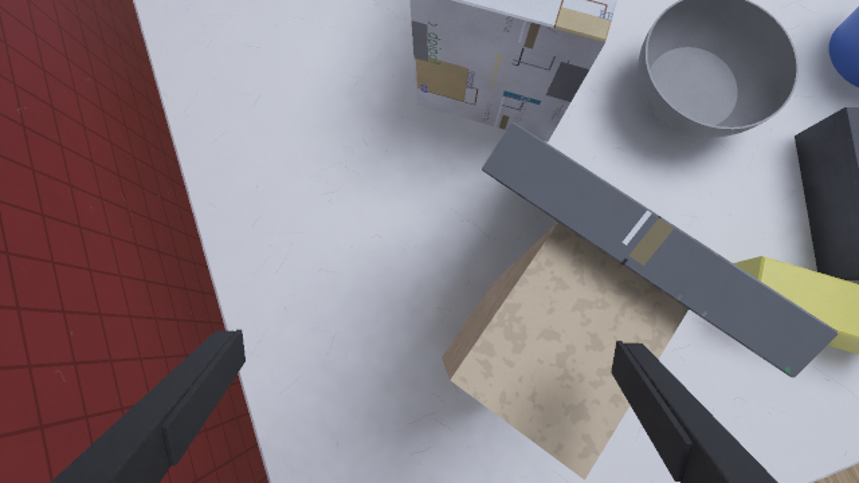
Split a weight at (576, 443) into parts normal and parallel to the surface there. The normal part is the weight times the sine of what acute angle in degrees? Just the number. 90
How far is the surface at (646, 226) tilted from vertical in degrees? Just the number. 65
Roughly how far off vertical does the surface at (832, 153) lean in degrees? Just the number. 0
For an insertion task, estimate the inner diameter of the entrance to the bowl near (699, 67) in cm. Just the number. 8
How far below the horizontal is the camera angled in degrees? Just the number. 78
